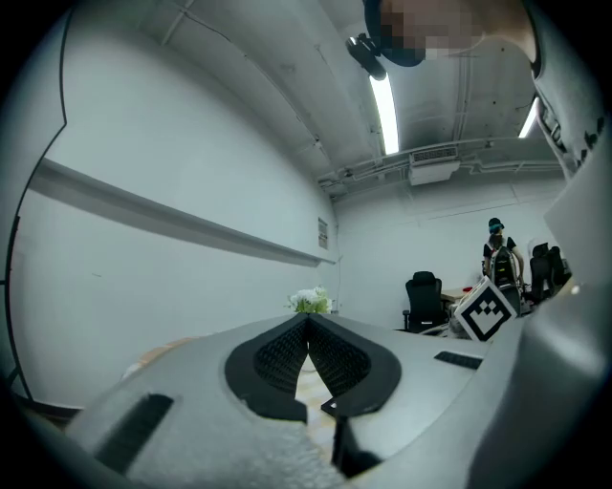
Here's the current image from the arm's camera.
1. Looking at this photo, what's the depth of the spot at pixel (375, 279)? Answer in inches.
~104.6 inches
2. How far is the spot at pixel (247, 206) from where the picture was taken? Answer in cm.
~126.4 centimeters
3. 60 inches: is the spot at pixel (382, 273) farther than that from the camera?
yes
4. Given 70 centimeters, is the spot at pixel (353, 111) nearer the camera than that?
no
